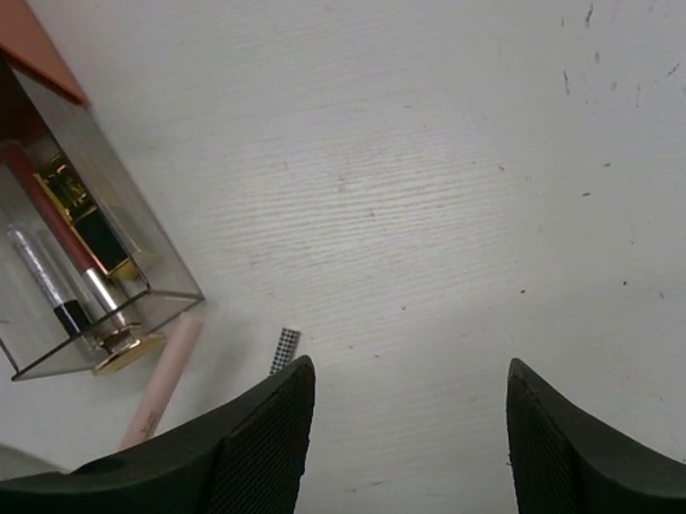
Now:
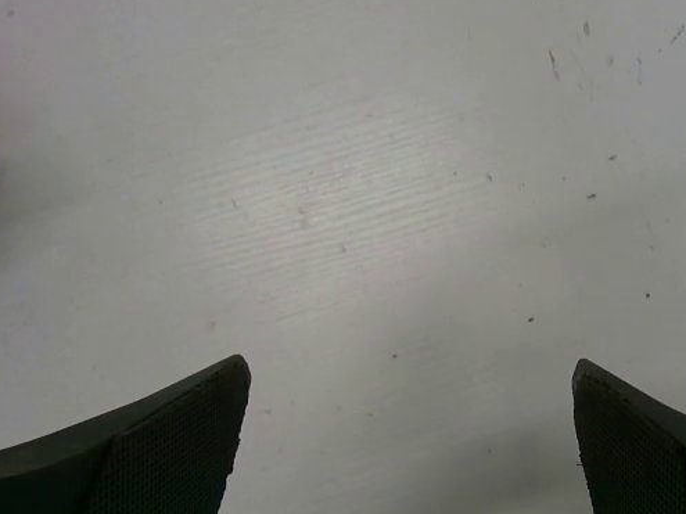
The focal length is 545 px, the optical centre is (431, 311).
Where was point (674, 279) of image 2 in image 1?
[648, 272]
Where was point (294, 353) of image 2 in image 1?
[318, 296]
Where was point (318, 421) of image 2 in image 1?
[330, 356]
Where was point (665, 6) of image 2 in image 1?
[665, 46]
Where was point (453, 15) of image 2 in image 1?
[488, 33]
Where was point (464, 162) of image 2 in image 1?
[482, 154]
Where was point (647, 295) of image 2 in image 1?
[624, 283]
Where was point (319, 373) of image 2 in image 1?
[337, 315]
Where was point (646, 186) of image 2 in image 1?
[633, 191]
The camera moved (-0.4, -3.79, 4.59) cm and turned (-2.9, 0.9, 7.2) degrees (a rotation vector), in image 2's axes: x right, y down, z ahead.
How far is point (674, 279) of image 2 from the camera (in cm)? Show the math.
In image 1: (648, 272)
Lens distortion: small
Without the rotation = (648, 272) rotated by (2.9, -0.9, -7.2) degrees = (631, 218)
Parallax in y = 218 - 279 = -61 px
Pixels from centre = 218 - 311 = -93 px
Depth = (focal length * move down - pixels from centre * move ahead) / parallax = (545 * (-3.79) - (-93) * 4.59) / (-61) = (-2065.55 - (-426.87)) / (-61) = -1638.68 / (-61) = 26.9 cm
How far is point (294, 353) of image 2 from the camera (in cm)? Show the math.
In image 1: (318, 296)
Lens distortion: small
Without the rotation = (318, 296) rotated by (2.9, -0.9, -7.2) degrees = (306, 283)
Parallax in y = 283 - 353 = -70 px
Pixels from centre = 283 - 311 = -28 px
Depth = (focal length * move down - pixels from centre * move ahead) / parallax = (545 * (-3.79) - (-28) * 4.59) / (-70) = (-2065.55 - (-128.52)) / (-70) = -1937.03 / (-70) = 27.7 cm
